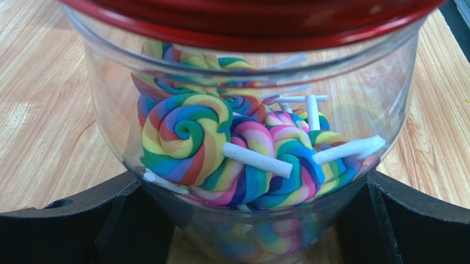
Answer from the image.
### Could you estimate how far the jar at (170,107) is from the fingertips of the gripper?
8.2 cm

